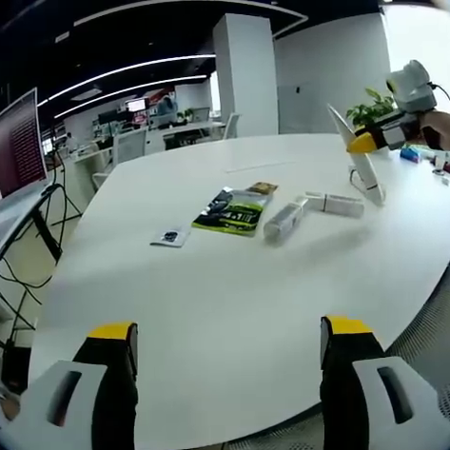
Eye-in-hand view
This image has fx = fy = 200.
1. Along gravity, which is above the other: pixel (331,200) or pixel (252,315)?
pixel (331,200)
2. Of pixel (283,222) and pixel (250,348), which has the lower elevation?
pixel (250,348)
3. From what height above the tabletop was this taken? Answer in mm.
197
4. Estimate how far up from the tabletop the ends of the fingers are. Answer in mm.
86
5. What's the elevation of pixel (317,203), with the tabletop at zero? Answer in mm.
16
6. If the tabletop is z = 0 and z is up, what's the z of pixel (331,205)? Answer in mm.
17
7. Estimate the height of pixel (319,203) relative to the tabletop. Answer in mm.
17
